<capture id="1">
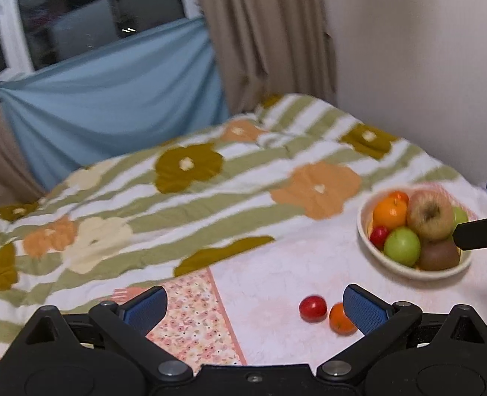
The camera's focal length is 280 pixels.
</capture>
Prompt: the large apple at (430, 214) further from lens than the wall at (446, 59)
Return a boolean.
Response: false

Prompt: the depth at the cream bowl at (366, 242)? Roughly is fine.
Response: 345 mm

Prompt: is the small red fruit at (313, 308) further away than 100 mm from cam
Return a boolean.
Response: true

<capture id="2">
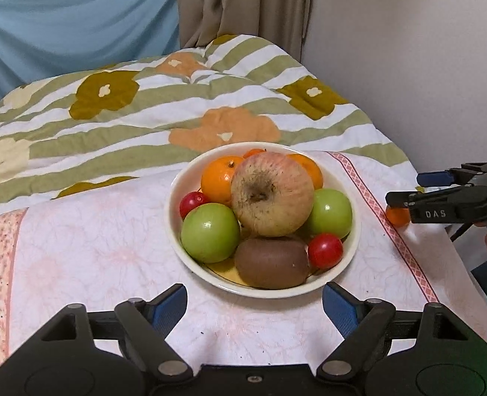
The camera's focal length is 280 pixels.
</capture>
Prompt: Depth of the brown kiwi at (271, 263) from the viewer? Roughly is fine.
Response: 223 mm

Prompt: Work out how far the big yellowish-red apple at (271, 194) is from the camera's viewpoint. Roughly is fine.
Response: 217 mm

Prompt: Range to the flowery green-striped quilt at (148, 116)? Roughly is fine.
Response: 732 mm

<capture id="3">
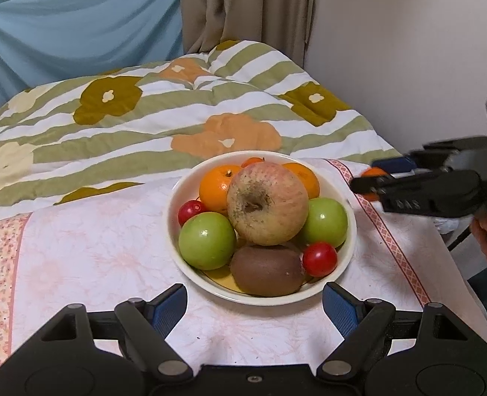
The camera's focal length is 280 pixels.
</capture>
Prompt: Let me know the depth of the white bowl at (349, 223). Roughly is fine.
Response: 274 mm

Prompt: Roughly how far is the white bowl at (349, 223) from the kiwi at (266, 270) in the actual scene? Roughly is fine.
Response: 109 mm

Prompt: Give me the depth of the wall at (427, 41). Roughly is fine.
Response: 642 mm

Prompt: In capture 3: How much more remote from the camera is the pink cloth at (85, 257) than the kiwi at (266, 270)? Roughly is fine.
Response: 41 mm

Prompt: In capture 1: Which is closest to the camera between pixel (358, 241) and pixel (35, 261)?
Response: pixel (358, 241)

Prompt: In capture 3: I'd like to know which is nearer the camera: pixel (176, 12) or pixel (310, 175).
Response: pixel (310, 175)

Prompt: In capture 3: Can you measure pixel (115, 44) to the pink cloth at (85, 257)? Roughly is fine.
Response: 1310 mm

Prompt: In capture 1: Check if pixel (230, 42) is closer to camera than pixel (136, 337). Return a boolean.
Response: false

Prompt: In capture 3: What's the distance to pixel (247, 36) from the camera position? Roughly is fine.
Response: 1127 mm

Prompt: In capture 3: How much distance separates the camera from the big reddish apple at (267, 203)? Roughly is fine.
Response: 220 mm

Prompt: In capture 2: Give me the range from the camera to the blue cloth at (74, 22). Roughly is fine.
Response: 960 mm

